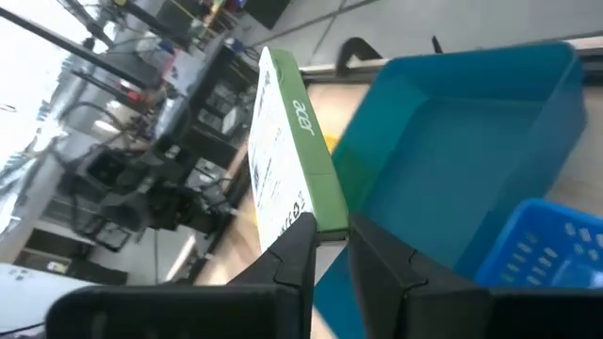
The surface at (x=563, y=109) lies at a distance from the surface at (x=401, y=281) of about 21.1 centimeters.
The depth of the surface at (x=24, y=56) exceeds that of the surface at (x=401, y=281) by 322.0 centimeters.
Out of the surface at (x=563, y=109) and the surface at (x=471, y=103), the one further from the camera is the surface at (x=471, y=103).
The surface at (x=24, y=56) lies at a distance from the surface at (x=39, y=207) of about 196.8 centimeters.
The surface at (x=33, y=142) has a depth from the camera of 374.3 centimeters.
